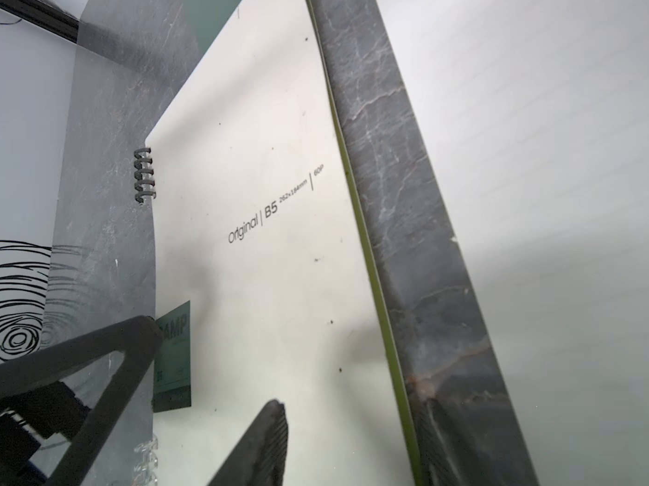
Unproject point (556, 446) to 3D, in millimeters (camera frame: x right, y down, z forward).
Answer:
(58, 47, 73)

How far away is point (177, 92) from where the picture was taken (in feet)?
0.845

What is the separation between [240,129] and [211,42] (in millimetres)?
92

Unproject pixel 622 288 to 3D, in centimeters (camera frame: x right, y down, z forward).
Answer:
(6.9, 1.0, 6.6)

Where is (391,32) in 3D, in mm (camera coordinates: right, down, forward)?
(27, -77, 118)

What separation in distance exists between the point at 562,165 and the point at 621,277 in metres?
0.029

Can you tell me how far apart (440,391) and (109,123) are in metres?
0.448

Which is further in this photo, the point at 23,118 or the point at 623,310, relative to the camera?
the point at 23,118

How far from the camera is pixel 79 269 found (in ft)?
1.341

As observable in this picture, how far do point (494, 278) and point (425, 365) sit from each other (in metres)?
0.034

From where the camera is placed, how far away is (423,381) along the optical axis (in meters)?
0.098

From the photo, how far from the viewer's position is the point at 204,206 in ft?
0.640

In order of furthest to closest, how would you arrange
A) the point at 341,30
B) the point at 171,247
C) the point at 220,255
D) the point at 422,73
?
the point at 171,247
the point at 220,255
the point at 341,30
the point at 422,73

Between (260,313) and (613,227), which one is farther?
(260,313)

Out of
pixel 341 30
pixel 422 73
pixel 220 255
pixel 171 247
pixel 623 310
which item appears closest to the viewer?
pixel 623 310

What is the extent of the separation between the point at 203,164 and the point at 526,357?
19.4 centimetres

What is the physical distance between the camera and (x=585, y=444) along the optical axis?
69mm

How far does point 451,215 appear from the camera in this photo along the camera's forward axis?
0.314 feet

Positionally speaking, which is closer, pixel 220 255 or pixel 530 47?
pixel 530 47

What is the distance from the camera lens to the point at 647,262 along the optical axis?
0.208 ft

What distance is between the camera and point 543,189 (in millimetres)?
78

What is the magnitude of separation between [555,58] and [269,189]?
117 millimetres

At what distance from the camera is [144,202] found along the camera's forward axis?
27.7 cm
